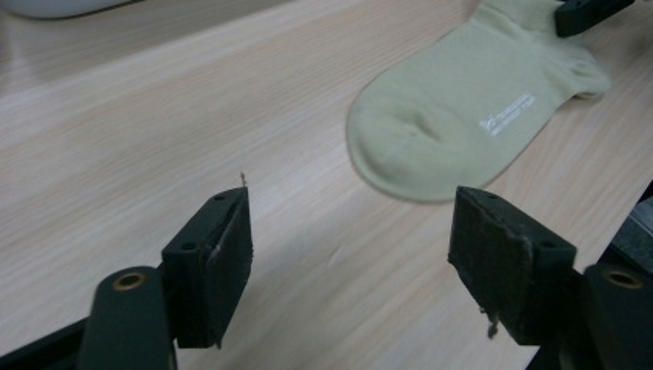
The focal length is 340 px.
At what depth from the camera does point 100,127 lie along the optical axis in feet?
0.457

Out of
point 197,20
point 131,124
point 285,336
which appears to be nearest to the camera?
point 285,336

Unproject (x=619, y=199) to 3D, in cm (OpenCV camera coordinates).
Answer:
(15.7, 0.8, 17.8)

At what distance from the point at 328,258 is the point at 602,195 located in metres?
0.154

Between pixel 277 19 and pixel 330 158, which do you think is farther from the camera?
pixel 277 19

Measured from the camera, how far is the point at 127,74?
15.3 cm

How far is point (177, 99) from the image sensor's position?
152 millimetres

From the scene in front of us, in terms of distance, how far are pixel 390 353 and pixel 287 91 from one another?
0.125 metres

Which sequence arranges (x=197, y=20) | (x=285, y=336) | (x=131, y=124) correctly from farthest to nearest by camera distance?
1. (x=197, y=20)
2. (x=131, y=124)
3. (x=285, y=336)

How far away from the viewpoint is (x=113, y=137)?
138 millimetres

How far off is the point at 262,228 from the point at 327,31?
0.122 meters

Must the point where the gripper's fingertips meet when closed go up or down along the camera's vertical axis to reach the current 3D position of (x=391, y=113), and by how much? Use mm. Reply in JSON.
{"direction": "up", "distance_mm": 45}

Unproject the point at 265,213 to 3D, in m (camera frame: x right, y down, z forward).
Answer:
(-0.025, 0.012, 0.138)

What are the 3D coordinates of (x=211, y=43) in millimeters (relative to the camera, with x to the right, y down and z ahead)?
(-59, -72, 170)

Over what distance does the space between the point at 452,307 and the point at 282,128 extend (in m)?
0.107

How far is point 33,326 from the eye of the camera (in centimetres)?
10.5

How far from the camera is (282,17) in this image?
188 millimetres

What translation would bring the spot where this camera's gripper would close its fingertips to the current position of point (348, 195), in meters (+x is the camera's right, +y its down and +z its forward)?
(0.000, -0.003, 0.035)

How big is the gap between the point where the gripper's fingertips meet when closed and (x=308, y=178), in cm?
4.1

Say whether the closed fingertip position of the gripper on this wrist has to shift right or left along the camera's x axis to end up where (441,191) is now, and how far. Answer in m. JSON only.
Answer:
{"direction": "right", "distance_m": 0.045}

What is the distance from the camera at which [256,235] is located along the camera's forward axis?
0.436 ft

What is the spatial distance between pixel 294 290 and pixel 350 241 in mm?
30

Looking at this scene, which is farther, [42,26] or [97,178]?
[42,26]

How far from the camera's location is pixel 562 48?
230 mm

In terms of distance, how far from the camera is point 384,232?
0.145m

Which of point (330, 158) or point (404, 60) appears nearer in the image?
point (330, 158)
